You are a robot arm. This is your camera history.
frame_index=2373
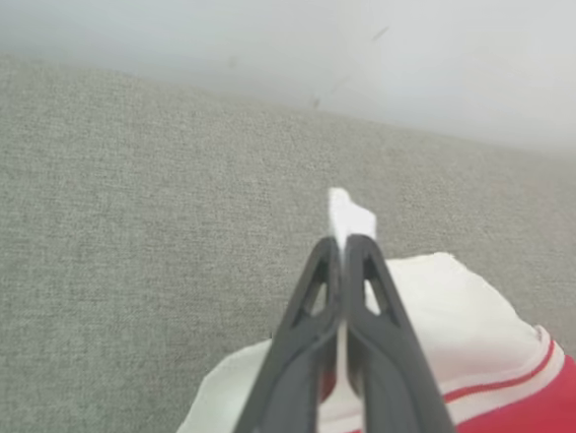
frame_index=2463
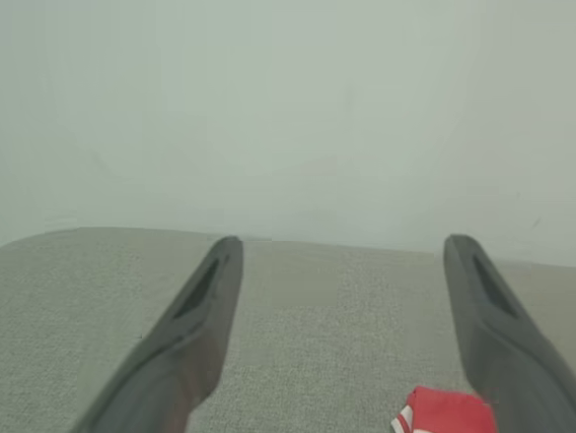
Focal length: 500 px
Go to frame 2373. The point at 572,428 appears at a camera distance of 21.8 centimetres.
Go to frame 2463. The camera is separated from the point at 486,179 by 63.4 centimetres.
